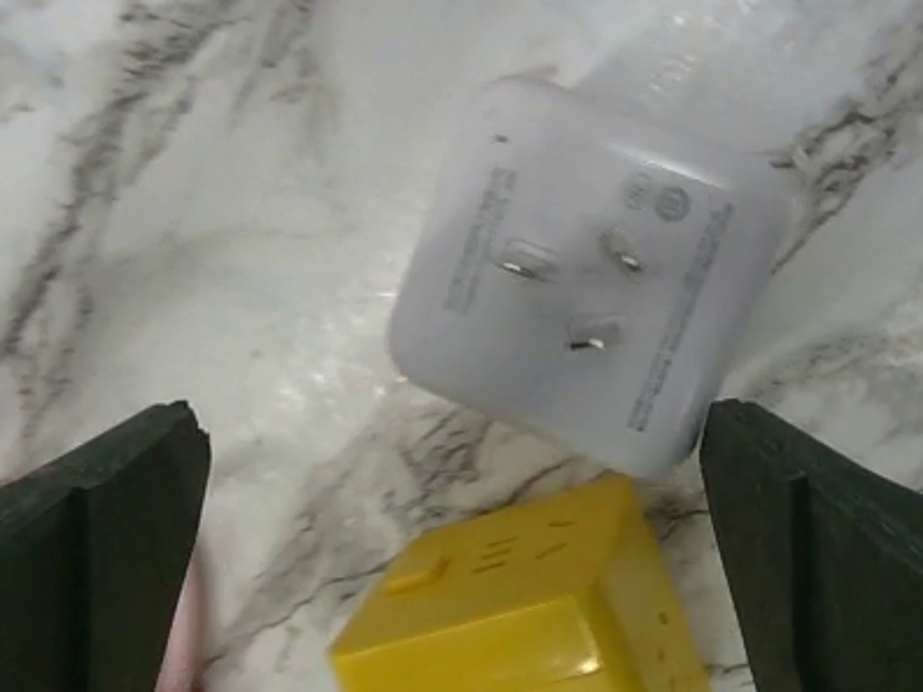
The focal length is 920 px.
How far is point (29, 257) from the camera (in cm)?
24.6
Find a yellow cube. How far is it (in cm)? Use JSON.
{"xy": [523, 679], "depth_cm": 16.7}
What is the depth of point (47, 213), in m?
0.242
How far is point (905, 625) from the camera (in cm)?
7.8
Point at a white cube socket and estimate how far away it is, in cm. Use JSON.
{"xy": [595, 252], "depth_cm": 15.0}
